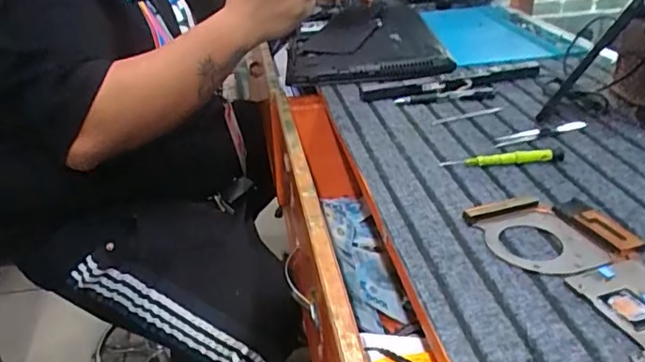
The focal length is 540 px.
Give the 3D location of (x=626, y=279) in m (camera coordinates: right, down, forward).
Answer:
(0.223, 0.073, 0.417)

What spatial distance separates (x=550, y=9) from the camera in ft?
4.249

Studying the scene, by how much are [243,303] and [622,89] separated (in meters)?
0.560

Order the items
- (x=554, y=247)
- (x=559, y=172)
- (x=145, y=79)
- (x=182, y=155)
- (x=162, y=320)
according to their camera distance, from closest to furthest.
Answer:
(x=554, y=247) → (x=559, y=172) → (x=145, y=79) → (x=162, y=320) → (x=182, y=155)

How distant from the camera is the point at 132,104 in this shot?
67.7cm

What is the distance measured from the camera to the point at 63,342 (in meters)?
1.382

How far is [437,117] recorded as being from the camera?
2.279 ft

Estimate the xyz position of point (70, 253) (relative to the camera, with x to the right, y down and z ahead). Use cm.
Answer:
(-41.8, 12.1, 87.2)

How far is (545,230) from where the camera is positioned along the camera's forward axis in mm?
482

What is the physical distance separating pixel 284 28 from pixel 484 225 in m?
0.364

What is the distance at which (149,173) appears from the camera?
756mm

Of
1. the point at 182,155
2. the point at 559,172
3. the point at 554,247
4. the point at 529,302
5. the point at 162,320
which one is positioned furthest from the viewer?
the point at 182,155

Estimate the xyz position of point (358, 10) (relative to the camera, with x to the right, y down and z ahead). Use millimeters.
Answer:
(70, -344, 1099)

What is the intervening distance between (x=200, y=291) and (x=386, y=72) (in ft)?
1.368

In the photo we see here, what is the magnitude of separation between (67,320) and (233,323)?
89.4 centimetres

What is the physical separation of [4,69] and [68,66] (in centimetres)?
10.8

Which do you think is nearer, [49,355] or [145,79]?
[145,79]

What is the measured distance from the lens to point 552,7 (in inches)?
51.32

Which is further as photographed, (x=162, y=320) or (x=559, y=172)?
(x=162, y=320)

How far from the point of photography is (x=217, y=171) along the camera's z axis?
3.073 ft

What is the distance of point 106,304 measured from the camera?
2.602 ft

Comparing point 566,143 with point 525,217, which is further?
point 566,143

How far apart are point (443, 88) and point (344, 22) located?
0.375m
